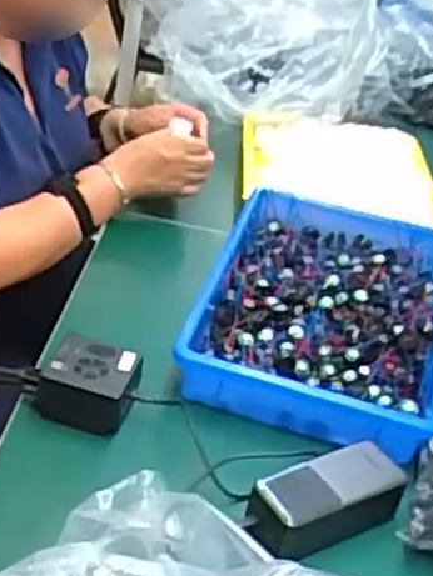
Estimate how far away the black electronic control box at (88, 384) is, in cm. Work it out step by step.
Edges: (39, 370), (133, 398)
Actual size: about 8.8 cm
Size in pixels = sqrt((133 - 39)^2 + (398 - 370)^2) = 98 px
Focal length: about 900 px
Distance from the camera = focal length * actual size / size in pixels = 900 * 8.8 / 98 = 80.8 cm
